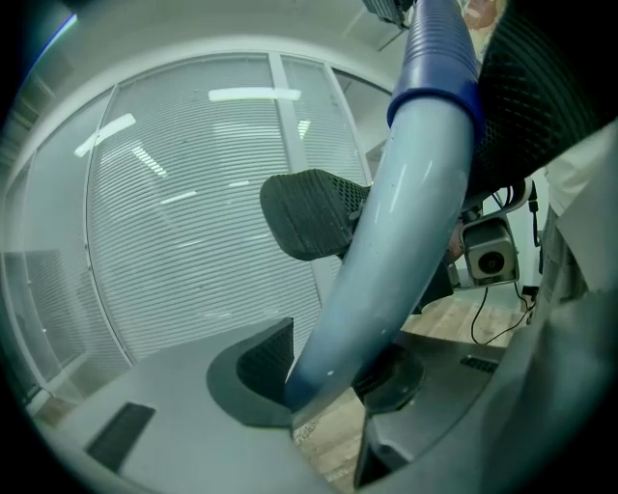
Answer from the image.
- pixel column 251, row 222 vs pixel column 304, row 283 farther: pixel column 304, row 283
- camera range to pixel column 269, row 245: 27.1 in
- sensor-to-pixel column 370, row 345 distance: 2.7 in
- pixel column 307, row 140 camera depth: 29.0 in
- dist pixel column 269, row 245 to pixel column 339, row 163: 25.4 in
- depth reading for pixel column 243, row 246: 25.3 in
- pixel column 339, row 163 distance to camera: 32.3 in
